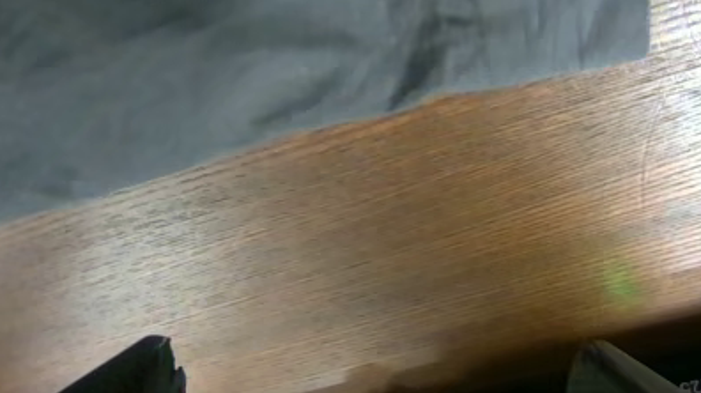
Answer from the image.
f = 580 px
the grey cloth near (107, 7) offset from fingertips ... Left by 3 inches, up by 2 inches and forward by 4 inches
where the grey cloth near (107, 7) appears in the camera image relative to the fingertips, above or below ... Above
